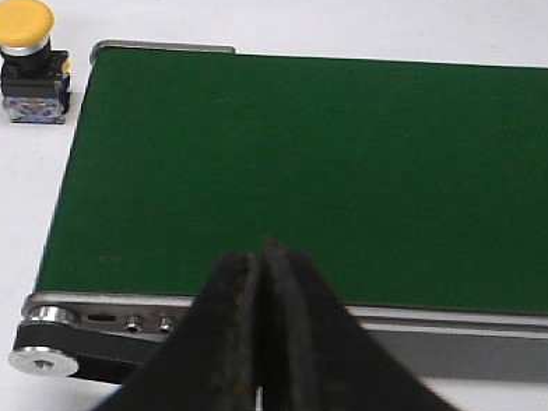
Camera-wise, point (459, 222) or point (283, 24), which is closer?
point (459, 222)
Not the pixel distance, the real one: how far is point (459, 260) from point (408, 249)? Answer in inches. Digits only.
0.9
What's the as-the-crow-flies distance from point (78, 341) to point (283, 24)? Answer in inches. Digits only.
11.6
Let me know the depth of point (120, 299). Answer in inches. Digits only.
11.4
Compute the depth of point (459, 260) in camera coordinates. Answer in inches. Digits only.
12.3
